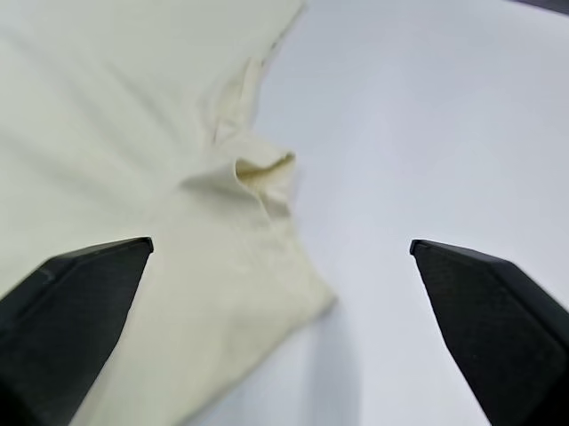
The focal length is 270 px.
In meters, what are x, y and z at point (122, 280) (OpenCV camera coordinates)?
(-0.050, 0.016, 0.084)

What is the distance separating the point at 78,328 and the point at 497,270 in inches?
3.94

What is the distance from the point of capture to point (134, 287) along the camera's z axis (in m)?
0.09

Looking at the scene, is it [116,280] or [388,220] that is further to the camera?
[388,220]

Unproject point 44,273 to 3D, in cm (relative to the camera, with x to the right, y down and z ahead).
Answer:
(-5.5, 1.1, 6.1)

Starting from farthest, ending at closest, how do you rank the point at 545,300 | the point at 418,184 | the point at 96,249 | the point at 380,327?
the point at 418,184, the point at 380,327, the point at 96,249, the point at 545,300

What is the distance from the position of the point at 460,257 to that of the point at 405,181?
0.406ft

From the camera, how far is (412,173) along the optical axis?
0.619 feet

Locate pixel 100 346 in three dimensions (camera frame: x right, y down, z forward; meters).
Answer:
(-0.051, 0.033, 0.075)

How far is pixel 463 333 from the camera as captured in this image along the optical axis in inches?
2.90

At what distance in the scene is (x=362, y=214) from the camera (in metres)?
0.17

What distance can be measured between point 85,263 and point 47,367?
24mm

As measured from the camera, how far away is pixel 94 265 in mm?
70

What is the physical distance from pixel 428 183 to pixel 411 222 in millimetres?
37

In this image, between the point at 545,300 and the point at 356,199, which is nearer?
the point at 545,300

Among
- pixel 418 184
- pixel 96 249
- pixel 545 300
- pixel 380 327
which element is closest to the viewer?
pixel 545 300

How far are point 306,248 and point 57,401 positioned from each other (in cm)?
11.8

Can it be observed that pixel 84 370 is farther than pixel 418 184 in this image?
No

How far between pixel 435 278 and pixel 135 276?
0.325 feet

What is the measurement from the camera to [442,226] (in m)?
0.17

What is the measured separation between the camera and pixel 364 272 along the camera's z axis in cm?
15.1

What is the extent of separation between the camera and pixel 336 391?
4.73 inches

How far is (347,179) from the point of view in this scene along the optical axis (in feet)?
0.60
